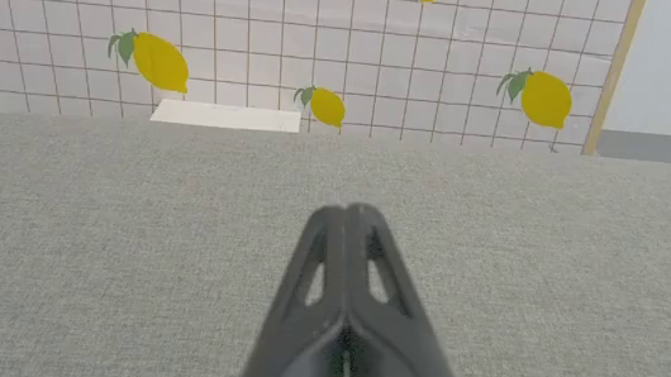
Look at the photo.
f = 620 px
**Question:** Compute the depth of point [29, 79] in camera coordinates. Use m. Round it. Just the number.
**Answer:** 0.96

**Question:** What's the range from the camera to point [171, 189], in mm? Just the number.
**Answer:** 370

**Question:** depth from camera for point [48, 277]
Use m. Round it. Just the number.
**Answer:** 0.29

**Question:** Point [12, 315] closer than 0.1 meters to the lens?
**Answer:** No

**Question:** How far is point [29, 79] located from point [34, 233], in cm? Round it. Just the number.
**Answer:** 74

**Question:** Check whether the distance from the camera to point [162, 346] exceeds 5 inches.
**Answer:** Yes

